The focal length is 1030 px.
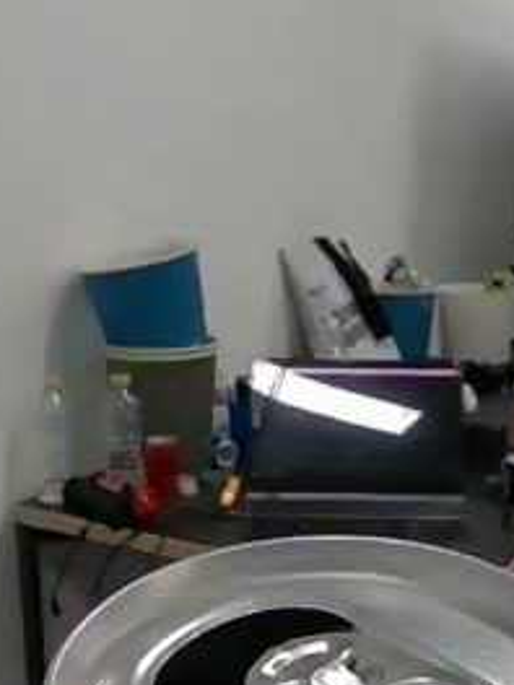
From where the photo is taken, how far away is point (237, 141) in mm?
2159

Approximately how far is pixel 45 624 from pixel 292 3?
1.415 metres

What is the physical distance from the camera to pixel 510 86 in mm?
3538

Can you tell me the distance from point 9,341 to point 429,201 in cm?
169.3

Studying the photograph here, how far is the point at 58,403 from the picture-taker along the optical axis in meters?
1.718

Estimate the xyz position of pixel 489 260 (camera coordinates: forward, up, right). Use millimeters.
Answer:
(3510, 276, 800)

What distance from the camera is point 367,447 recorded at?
5.468 ft

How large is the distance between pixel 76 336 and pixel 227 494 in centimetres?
38.1

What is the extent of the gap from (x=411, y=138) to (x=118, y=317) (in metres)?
1.412

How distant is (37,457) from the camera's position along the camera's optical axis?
5.641 feet

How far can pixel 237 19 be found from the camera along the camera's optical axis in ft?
6.986

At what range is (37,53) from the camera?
65.80 inches

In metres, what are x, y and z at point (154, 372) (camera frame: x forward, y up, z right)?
(1.739, -0.054, -0.171)

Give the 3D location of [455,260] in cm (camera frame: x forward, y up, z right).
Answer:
(324.9, 25.4, 63.2)

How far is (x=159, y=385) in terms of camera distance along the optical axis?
1742 millimetres

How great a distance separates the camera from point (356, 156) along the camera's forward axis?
261.4 cm

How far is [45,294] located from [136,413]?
0.806ft
